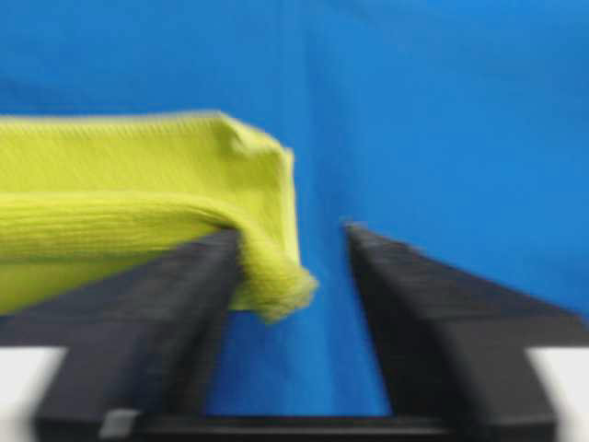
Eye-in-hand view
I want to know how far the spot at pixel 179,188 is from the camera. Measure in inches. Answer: 9.0
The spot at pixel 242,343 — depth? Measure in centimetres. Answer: 21.5
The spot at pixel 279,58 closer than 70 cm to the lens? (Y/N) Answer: Y
